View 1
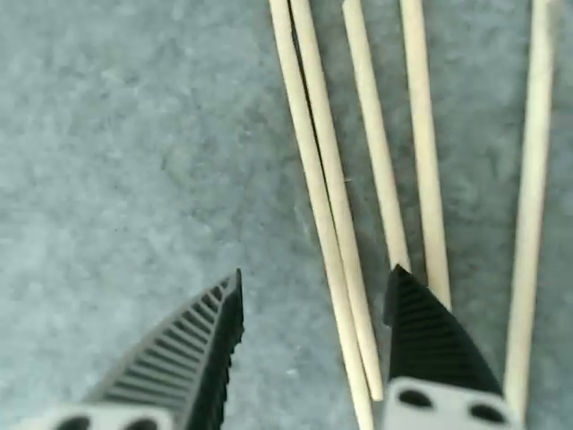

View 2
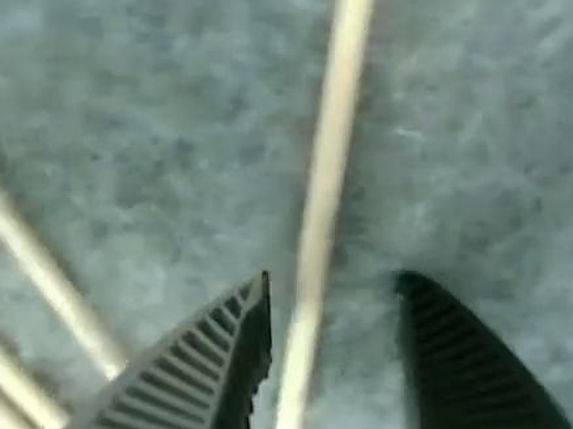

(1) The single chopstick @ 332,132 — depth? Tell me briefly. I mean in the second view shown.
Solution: It's 0.111 m away.
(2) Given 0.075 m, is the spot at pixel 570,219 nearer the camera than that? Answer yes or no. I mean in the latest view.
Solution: no
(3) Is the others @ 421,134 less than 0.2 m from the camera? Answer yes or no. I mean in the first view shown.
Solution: yes
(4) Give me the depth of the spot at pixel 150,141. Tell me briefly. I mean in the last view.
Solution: It's 0.123 m away.
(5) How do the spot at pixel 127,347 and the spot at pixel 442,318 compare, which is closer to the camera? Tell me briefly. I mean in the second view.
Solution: Pretty sure it's the spot at pixel 442,318.
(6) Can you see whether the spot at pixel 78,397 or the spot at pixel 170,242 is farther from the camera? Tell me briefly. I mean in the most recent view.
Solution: It's the spot at pixel 78,397.
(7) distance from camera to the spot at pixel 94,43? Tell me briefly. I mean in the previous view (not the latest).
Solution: It's about 0.142 m away.
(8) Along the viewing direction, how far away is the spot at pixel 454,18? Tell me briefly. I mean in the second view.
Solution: About 0.099 m.
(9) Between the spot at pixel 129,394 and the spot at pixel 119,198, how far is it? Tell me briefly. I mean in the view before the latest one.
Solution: I get 0.088 m.
